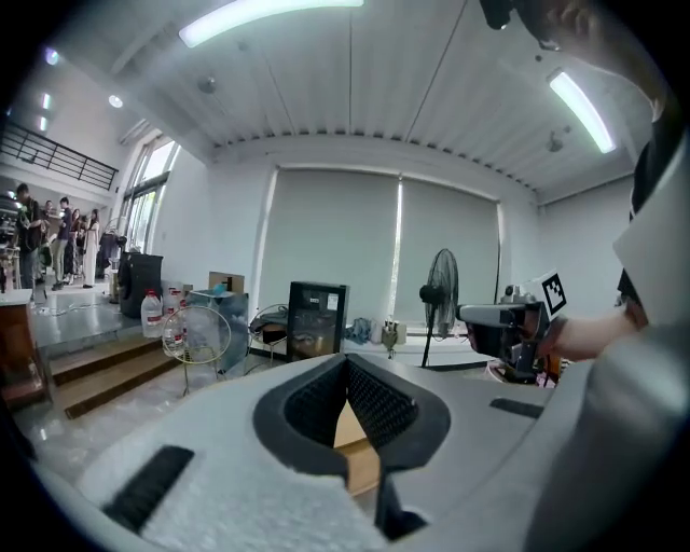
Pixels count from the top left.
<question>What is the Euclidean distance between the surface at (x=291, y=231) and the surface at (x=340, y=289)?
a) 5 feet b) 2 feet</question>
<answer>a</answer>
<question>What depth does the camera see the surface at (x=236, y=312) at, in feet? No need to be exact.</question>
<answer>5 feet</answer>
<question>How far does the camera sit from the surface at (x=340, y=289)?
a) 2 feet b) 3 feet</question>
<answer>b</answer>
